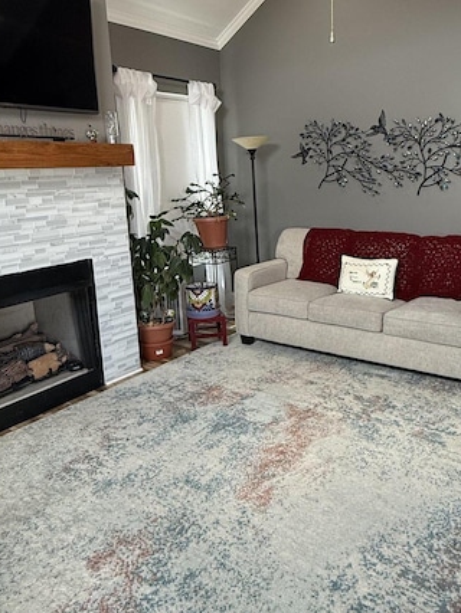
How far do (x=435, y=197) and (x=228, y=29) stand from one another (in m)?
2.45

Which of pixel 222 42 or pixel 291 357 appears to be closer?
pixel 291 357

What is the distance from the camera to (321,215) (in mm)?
4212

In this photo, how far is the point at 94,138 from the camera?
2916mm

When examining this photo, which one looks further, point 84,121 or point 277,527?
point 84,121

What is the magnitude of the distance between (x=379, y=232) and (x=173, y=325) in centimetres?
183

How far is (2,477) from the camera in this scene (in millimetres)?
2317

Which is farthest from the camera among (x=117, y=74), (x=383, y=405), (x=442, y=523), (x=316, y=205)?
(x=316, y=205)

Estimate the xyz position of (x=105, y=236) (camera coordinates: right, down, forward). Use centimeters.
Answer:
(-80, -47, 313)

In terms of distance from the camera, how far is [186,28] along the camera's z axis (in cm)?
404

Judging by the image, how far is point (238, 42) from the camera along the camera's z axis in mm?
4352

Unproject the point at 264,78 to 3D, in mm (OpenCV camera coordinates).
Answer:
(309, -2080, 4271)

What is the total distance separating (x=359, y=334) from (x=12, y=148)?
2.34m

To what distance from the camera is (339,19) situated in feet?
12.2

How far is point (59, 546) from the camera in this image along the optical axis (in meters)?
1.87

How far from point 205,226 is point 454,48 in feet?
7.28

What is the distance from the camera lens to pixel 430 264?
3425 mm

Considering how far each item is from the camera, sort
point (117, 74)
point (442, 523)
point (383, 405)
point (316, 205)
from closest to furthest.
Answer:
point (442, 523) → point (383, 405) → point (117, 74) → point (316, 205)

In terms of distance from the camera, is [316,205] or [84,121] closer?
[84,121]

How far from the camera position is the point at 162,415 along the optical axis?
2789 mm

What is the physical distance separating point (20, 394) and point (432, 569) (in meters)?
2.28

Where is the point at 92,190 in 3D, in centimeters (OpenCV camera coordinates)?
(-85, -74, 300)

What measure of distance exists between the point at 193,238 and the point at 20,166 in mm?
1652
